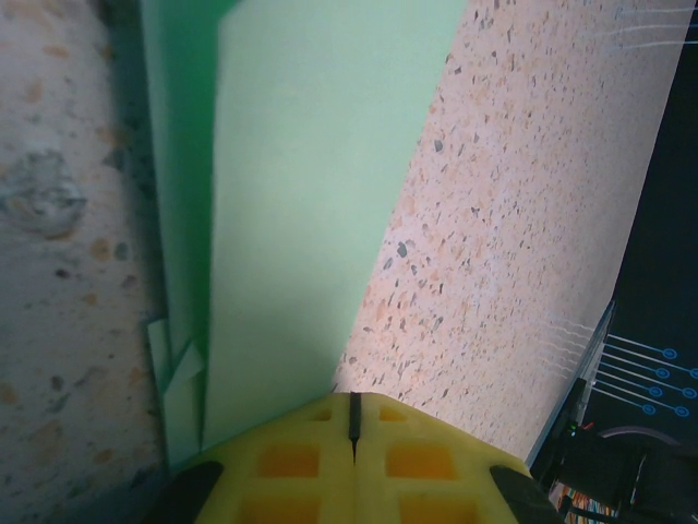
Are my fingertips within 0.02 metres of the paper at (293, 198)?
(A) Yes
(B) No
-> (B) No
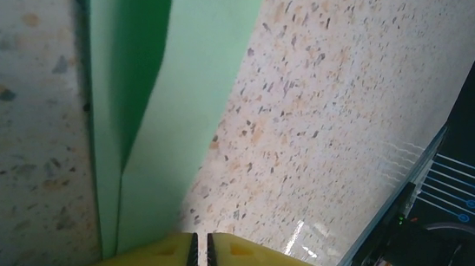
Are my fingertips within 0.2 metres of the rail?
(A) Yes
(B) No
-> (B) No
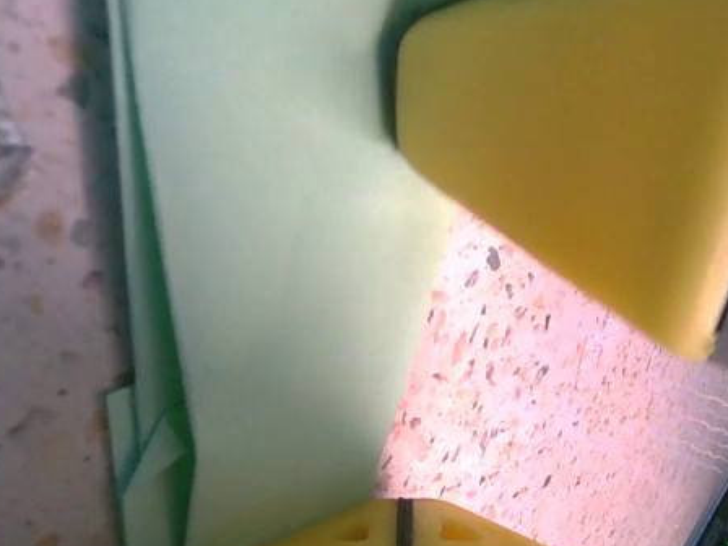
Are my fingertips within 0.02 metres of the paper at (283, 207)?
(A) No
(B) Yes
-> (A) No
